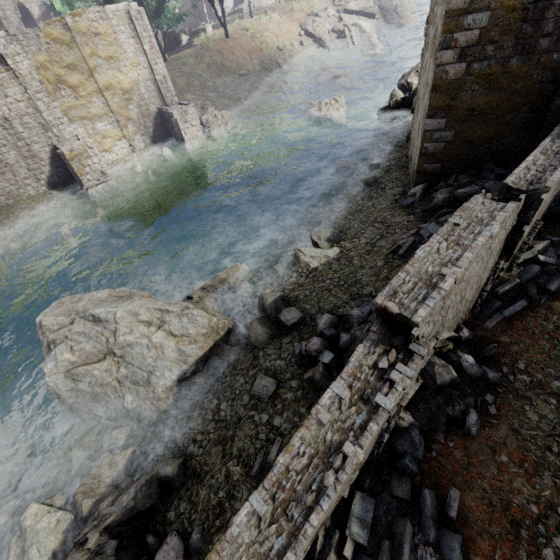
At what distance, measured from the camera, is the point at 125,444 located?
898cm

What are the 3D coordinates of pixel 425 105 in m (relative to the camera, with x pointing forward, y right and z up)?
(10.98, 5.72, 6.85)

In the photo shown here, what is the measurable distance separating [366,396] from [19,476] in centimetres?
1256

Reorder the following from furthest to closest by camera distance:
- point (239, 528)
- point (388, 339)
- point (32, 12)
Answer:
point (32, 12) → point (388, 339) → point (239, 528)

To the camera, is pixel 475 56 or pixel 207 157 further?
pixel 207 157

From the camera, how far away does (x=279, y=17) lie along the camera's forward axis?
4559 centimetres

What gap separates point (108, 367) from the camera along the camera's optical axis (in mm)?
9422

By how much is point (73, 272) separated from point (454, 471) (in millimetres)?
20682

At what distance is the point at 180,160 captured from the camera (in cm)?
2531

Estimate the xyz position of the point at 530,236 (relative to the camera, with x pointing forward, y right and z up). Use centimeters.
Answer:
(729, 653, 113)

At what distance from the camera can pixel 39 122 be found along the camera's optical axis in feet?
69.6

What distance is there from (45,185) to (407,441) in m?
29.9

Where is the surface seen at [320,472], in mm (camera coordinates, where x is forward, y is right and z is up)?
(4203, 611, -2896)

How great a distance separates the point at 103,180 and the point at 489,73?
2520 centimetres

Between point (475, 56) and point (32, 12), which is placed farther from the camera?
point (32, 12)

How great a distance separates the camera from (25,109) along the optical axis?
20453 mm

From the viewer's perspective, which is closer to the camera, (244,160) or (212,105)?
(244,160)

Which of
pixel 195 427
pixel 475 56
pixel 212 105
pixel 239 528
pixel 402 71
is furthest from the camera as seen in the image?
pixel 402 71

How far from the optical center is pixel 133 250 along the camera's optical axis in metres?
18.2

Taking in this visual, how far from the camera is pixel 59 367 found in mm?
9766

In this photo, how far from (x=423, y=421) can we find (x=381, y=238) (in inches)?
263

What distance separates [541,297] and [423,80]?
10.8 meters

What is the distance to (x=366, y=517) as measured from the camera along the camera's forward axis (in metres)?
4.91
